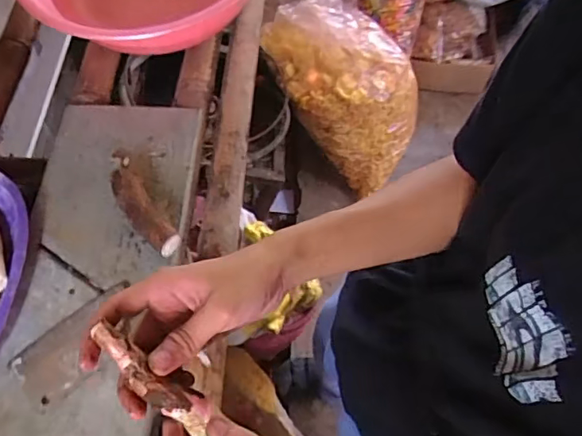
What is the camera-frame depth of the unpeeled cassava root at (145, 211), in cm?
67.1
